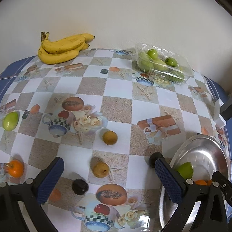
Operator: How far is the brown fruit at x=100, y=169 from the spot at x=20, y=167? (in millimeters)
Robot: Roughly 164mm.
Operator: What distance is the spot at x=155, y=121 from the camera at? (in millimeters)
Robot: Approximately 226mm.
Operator: Can you tell me which is farther away, the brown fruit at x=100, y=169 or the spot at x=101, y=72?
Robot: The more distant is the spot at x=101, y=72.
Operator: What is the distance between the spot at x=124, y=166 and the spot at x=189, y=126, measured point to point? (in millimeters)
Robot: ~186mm
Operator: Estimate the distance between the camera and the spot at x=163, y=84. (in millimeters)
Robot: I'd say 291mm.
Operator: Need depth of the spot at x=124, y=166 from the camera. (in millimeters)
Robot: Depth: 176mm.
Operator: Depth to the spot at x=183, y=76, please. (in millimeters)
Robot: About 265mm from the camera.
